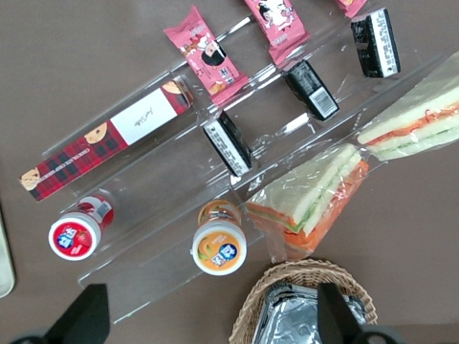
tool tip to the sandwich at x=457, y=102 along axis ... 0.20 meters.
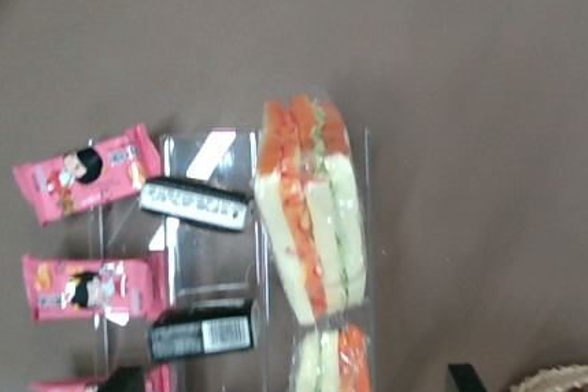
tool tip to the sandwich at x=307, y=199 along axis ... 0.12 meters.
